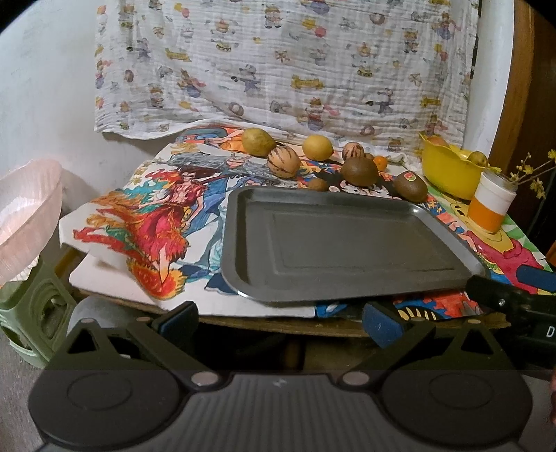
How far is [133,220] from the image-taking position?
0.26 m

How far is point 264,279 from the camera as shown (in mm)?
216

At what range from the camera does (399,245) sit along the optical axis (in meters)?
0.29

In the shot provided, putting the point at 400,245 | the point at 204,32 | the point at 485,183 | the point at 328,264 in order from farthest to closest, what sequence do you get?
1. the point at 204,32
2. the point at 485,183
3. the point at 400,245
4. the point at 328,264

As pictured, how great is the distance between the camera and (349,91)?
0.49m

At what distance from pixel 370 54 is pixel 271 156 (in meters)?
0.35

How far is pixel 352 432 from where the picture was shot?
0.130ft

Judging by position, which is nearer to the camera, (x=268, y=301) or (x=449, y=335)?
(x=449, y=335)

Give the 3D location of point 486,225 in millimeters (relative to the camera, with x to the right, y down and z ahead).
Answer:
(385, -30, 369)

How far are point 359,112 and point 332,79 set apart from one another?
99mm

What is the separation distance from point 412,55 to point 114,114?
763mm

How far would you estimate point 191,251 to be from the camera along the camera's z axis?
24.5cm

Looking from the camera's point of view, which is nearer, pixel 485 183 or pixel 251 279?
pixel 251 279

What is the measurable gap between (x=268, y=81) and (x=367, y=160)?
27.7 cm

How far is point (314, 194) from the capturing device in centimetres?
35.0

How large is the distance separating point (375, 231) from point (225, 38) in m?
0.51

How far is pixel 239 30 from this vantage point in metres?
0.41

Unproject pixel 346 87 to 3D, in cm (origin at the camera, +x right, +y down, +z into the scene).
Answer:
(14.5, -34.1, 48.6)

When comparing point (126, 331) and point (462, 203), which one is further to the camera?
point (462, 203)

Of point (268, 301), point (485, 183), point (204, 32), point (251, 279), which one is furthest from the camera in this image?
point (204, 32)

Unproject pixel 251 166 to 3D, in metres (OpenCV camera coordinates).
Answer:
(-0.052, -0.130, 0.434)

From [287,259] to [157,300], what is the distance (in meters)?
0.12

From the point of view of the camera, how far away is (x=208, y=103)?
527 millimetres
